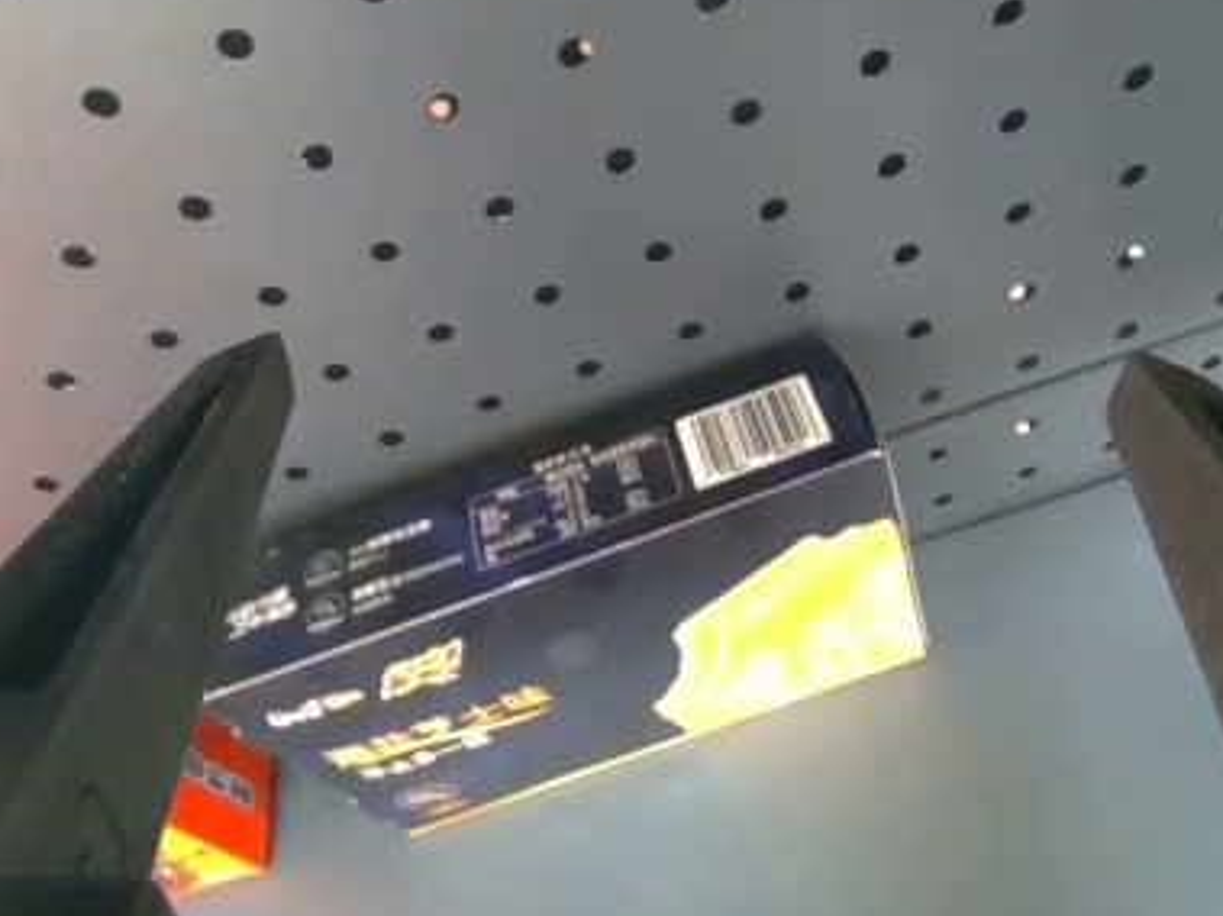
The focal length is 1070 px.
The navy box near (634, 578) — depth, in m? ~0.233 m.
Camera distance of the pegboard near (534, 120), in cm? ~19.6 cm.
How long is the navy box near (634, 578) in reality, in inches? ~6.2 in.
